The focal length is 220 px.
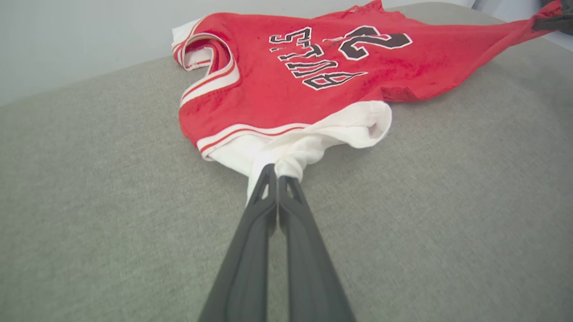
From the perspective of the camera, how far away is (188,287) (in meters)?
0.135

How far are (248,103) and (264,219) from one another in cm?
18.2

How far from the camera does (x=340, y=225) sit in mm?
161

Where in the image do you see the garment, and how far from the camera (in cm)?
[287, 85], 25.7 cm

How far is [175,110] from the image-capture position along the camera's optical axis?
23.5cm

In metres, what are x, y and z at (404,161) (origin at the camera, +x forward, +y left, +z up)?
(0.194, -0.104, -0.008)

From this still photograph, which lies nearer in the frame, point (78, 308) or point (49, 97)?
point (78, 308)

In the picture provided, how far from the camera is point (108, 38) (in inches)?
16.63

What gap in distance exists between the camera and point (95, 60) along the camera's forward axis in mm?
437

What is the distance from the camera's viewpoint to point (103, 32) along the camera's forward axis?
41.2 centimetres

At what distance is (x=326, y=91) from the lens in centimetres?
24.6

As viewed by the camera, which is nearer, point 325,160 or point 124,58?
point 325,160

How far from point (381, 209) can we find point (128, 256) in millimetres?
184

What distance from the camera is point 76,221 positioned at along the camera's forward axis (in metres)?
0.158

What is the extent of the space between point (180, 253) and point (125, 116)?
0.172 metres

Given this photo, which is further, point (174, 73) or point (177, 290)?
point (174, 73)

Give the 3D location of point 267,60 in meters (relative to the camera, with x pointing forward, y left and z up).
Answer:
(0.297, 0.026, 0.126)

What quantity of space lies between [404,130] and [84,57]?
1.947 ft
